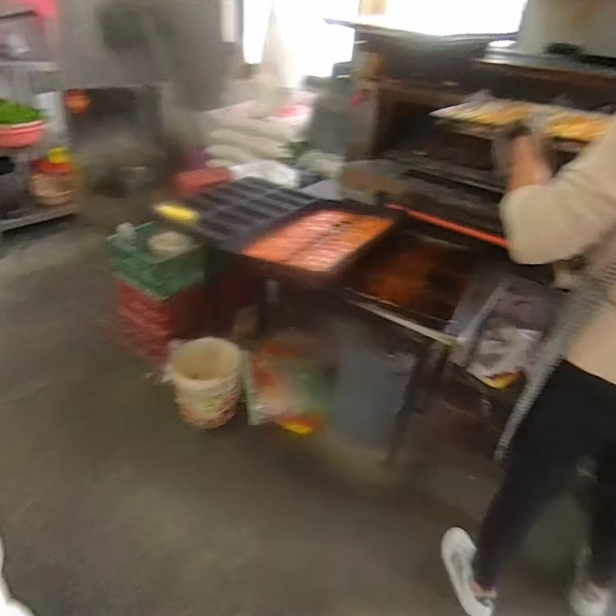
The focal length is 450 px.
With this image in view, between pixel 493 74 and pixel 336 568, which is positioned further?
pixel 493 74

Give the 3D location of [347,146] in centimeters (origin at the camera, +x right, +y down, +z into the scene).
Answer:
(18.0, -73.7, 204.2)

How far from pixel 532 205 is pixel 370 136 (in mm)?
1338

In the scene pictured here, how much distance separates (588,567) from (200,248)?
1.80m

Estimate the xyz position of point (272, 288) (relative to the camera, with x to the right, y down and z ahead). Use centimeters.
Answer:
(-19.9, -10.8, 246.3)

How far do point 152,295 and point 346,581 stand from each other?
4.417 ft

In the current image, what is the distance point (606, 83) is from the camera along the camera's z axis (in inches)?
49.88

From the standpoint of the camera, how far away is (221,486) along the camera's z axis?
1659mm

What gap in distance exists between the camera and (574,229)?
0.71m

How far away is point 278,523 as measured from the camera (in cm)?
151.1

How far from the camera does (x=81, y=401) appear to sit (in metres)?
1.68

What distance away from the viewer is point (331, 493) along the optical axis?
1607 millimetres

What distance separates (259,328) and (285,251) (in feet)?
2.86

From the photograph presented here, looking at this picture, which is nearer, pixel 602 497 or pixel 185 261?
pixel 602 497

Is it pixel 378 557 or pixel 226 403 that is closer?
pixel 378 557

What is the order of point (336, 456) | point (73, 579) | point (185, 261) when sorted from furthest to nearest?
point (185, 261)
point (336, 456)
point (73, 579)

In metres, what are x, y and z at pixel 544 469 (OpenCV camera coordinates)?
(0.686, 0.470, 1.313)

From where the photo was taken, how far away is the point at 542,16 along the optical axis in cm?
215.9

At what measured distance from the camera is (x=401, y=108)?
1.82 m

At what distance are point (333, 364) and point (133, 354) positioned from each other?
3.362 feet

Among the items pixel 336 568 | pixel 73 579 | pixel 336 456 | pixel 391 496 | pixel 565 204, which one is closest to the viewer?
pixel 565 204

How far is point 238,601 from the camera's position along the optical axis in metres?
1.30

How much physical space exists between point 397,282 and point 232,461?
3.206 ft
